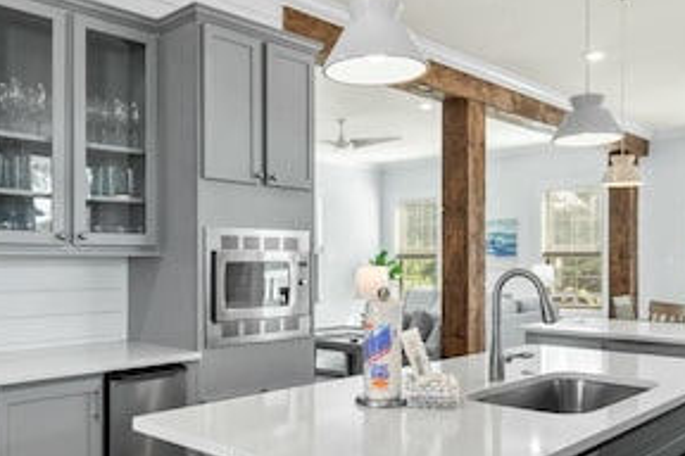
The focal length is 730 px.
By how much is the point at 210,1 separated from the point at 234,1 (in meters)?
0.16

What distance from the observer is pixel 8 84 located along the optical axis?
3098mm

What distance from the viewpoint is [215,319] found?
3.36 m

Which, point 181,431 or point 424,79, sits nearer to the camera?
point 181,431

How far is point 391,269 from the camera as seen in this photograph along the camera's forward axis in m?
10.2

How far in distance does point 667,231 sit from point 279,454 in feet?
27.1

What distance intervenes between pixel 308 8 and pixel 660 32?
250 cm

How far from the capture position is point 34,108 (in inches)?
125

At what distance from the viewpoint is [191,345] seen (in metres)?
3.33

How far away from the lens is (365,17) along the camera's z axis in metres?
2.05

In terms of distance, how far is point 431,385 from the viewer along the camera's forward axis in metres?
2.06

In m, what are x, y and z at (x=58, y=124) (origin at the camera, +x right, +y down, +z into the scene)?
(-1.23, -0.44, 3.17)

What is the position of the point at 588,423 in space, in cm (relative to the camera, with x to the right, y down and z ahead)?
(62, 50, 184)

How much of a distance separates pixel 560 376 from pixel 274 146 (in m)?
1.83

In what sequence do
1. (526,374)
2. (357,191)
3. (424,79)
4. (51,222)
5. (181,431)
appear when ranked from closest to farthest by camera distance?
1. (181,431)
2. (526,374)
3. (51,222)
4. (424,79)
5. (357,191)

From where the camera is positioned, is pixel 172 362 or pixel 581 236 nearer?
pixel 172 362

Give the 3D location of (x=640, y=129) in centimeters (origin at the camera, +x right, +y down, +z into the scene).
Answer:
(351, -115, 876)

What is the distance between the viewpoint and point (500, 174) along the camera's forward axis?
34.3ft

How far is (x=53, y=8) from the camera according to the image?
3174mm

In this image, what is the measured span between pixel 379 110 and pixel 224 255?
442 cm

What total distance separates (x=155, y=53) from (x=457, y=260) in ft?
9.84

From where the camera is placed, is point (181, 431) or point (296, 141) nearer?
point (181, 431)

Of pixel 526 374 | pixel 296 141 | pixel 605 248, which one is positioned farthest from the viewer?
pixel 605 248
